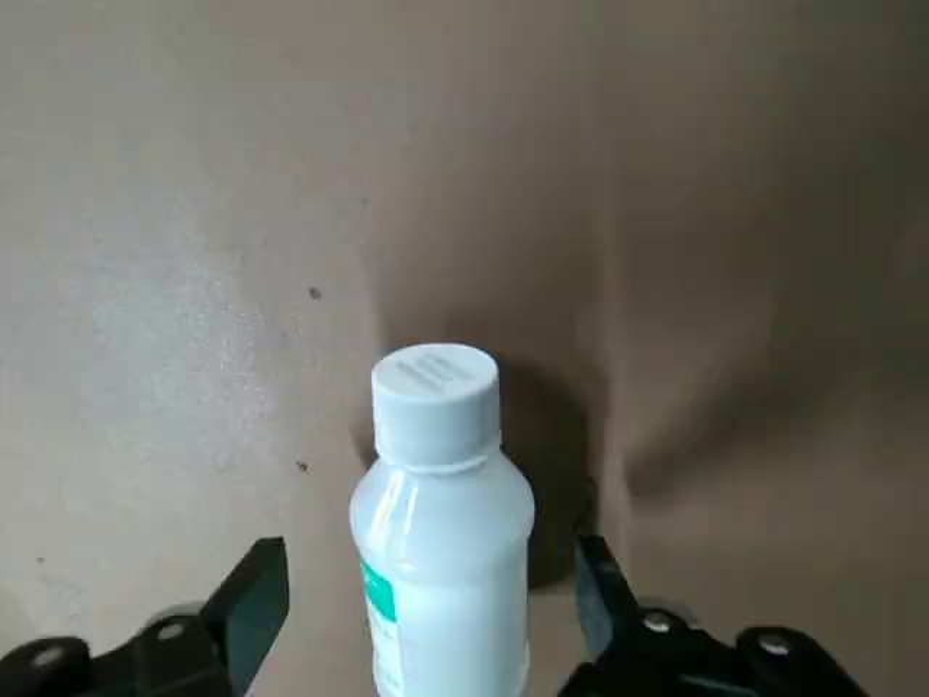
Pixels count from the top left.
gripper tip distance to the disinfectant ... 35 millimetres
